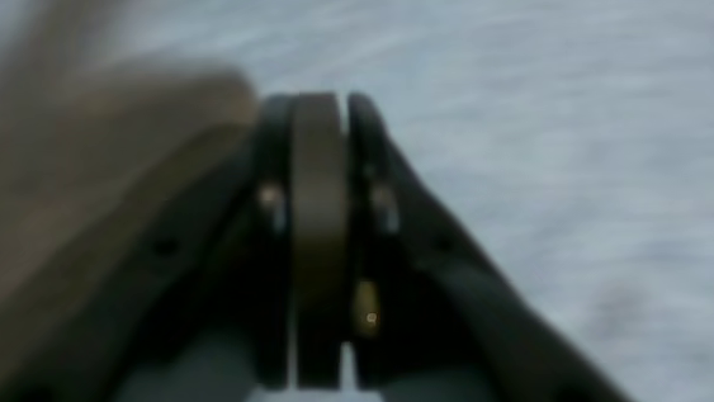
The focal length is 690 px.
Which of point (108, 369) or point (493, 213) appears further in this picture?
point (493, 213)

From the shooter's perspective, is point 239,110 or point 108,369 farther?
point 239,110

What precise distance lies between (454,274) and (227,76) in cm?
6.9

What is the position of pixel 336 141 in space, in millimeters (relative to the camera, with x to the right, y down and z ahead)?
(-3, -9, 105)

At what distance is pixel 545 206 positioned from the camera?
0.484 feet

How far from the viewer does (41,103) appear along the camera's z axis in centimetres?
12.2

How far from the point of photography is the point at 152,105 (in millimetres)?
127

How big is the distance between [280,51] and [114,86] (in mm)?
32

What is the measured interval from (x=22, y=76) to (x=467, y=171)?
0.287ft

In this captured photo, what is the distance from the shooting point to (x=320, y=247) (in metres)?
0.097

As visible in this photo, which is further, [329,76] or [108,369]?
[329,76]

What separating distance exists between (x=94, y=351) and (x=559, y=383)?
0.046 meters

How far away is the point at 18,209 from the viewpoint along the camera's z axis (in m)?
0.121

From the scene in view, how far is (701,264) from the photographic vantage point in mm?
157

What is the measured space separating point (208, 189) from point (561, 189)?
0.082 m

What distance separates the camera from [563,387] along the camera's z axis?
0.067 m

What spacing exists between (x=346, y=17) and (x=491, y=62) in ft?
0.104

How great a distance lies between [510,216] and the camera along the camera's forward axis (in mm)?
145

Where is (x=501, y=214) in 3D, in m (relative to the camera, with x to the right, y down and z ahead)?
(0.029, 0.003, 0.145)

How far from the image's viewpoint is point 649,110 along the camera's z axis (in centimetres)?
15.4

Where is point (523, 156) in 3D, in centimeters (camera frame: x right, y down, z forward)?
(3.4, -0.9, 14.6)
